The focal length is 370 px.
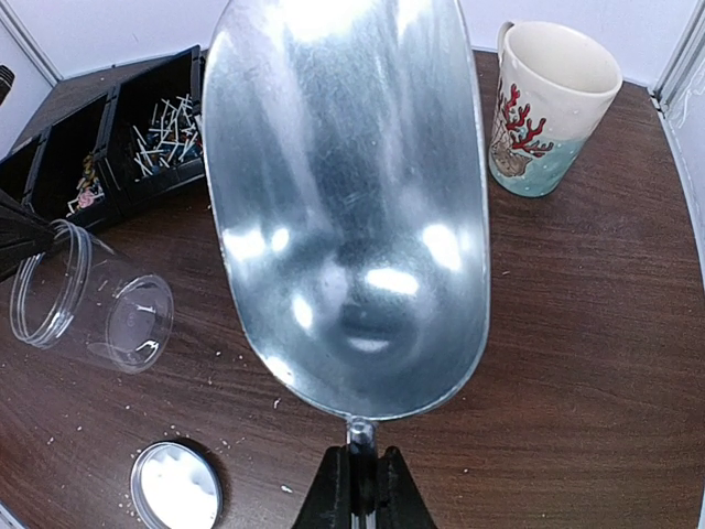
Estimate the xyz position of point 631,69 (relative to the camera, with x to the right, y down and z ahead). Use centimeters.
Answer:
(39.3, -27.5, 38.6)

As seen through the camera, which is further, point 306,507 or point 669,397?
point 669,397

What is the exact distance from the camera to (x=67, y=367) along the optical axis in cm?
30.1

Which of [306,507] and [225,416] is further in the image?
[225,416]

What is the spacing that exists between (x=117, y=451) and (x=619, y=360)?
1.473 feet

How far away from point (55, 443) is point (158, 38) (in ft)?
2.058

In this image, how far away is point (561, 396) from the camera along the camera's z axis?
0.249 m

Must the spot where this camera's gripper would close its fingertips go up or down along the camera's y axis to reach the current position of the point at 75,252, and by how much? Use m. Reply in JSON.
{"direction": "up", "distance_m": 0.060}

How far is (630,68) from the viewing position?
1.262 ft

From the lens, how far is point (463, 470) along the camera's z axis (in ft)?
0.778

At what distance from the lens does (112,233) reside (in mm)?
363

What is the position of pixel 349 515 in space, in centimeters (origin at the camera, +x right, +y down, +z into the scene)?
(-0.2, 5.1, 6.4)

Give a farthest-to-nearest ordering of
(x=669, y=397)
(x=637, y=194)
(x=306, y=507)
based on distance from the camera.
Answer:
(x=637, y=194), (x=669, y=397), (x=306, y=507)

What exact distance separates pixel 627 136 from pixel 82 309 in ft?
1.782

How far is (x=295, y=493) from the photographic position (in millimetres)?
242

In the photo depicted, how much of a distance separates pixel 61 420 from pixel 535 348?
458mm

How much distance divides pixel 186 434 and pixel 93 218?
0.244 m

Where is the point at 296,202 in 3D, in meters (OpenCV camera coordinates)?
(-0.020, -0.019, 0.119)

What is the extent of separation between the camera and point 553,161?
26.6 centimetres

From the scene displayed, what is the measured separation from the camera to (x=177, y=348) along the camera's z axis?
0.982ft

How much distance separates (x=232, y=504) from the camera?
240 millimetres

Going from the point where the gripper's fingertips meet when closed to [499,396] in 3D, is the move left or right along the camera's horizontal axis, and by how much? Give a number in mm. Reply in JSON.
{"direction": "right", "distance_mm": 105}

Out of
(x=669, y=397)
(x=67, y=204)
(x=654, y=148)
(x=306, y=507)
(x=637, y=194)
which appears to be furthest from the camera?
(x=67, y=204)

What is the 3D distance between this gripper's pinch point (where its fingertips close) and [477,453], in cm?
19.2

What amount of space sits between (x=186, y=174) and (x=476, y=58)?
375mm

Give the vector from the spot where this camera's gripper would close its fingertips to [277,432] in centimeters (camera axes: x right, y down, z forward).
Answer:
(-6.4, 7.7, 17.1)

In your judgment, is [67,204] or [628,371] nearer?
[628,371]
